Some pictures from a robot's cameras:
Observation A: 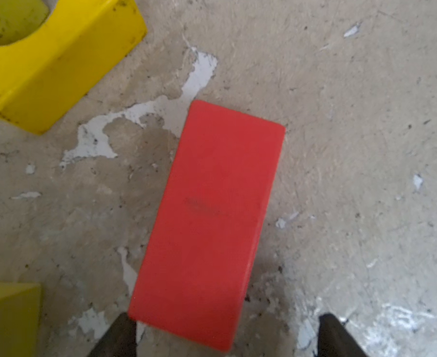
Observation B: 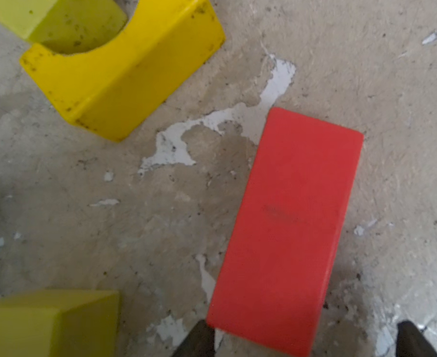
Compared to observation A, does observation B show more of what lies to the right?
No
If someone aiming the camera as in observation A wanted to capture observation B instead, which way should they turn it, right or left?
Left
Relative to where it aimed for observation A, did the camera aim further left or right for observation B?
Left
